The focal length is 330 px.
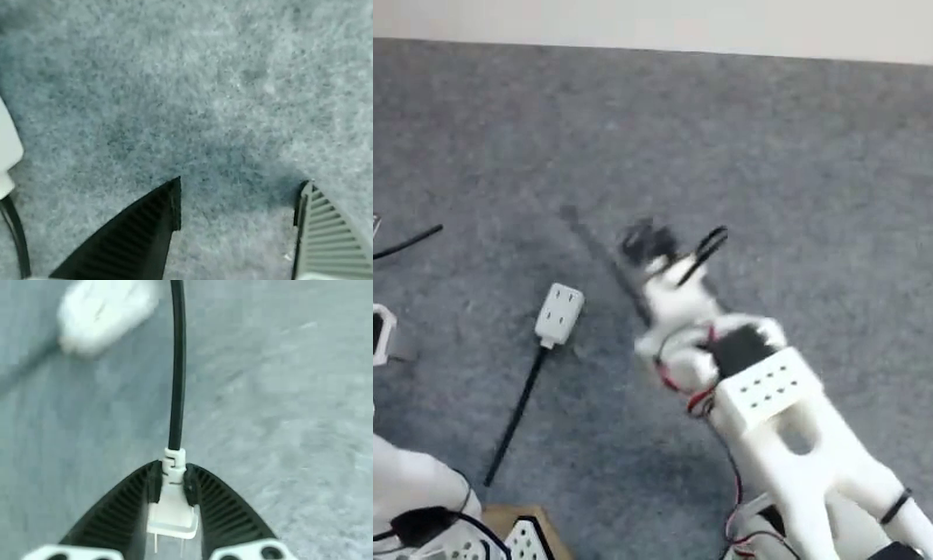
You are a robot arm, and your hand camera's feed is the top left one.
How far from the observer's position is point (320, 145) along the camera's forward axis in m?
0.132

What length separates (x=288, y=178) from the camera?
0.455ft

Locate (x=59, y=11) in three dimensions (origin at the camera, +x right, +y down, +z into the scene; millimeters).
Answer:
(-49, -49, 129)

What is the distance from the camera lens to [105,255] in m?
0.091

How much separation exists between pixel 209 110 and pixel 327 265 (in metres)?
0.073

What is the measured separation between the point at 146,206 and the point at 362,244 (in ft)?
0.219

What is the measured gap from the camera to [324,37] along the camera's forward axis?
0.388 feet

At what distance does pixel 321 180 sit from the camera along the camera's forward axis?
0.450ft

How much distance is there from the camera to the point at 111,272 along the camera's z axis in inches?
3.41

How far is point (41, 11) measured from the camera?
13.0 centimetres

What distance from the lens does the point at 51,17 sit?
130 mm

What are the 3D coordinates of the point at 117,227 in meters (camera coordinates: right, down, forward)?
(-0.021, 0.026, 0.101)

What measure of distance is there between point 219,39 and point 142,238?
76 mm

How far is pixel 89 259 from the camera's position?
8.9 cm

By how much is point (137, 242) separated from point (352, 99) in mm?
94

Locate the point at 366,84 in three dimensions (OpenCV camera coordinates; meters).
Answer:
(0.067, -0.021, 0.122)

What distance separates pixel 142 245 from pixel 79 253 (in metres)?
0.018
